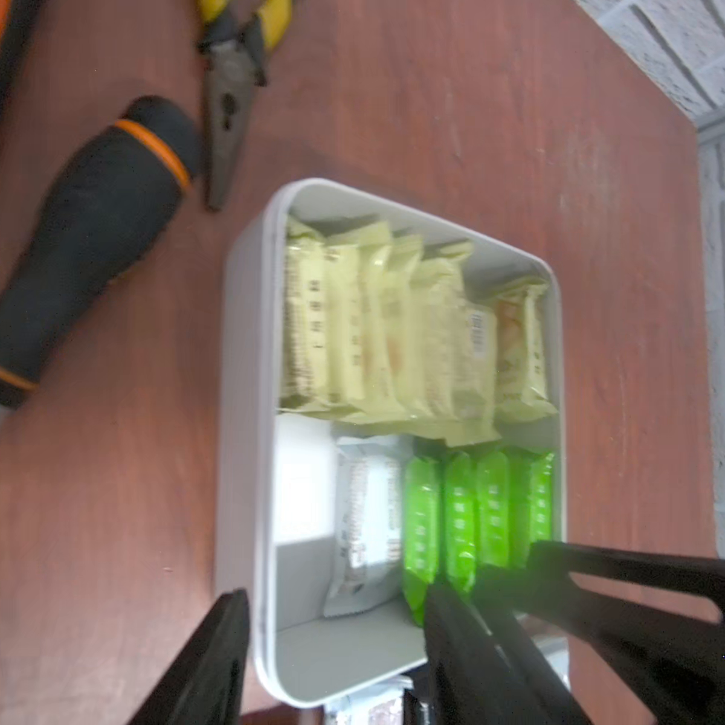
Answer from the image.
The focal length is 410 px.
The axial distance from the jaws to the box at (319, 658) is 0.04 m.
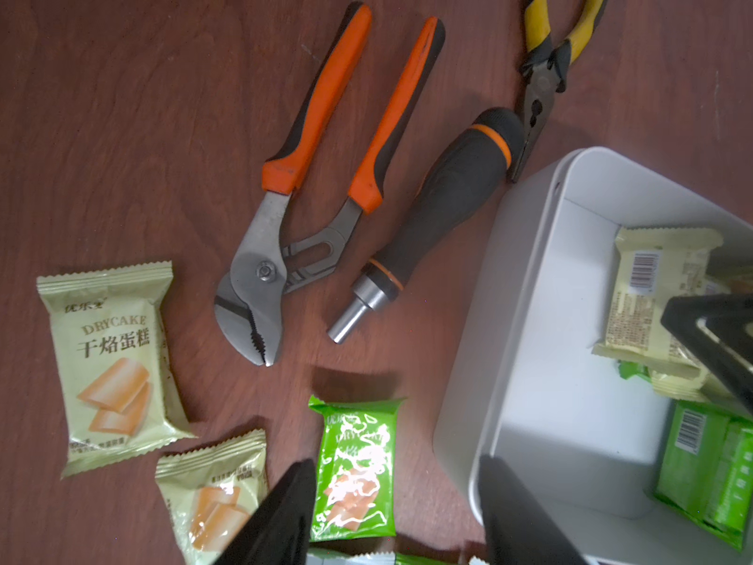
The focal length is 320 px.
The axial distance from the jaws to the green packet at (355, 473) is 0.05 m.
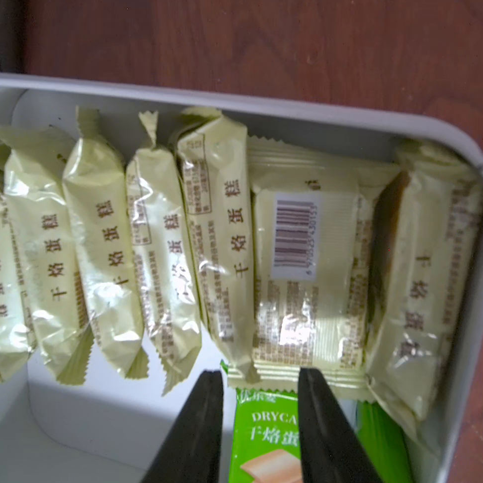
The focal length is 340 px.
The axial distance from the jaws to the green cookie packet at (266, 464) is 0.02 m.
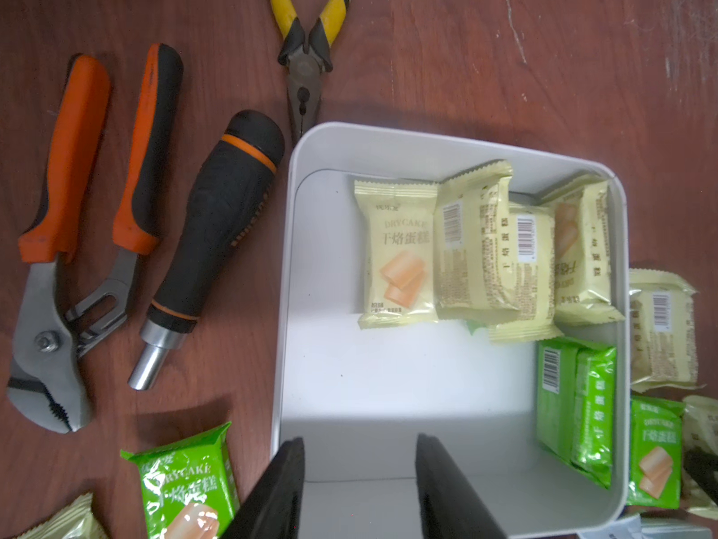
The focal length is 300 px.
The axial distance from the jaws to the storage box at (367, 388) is 0.08 m.
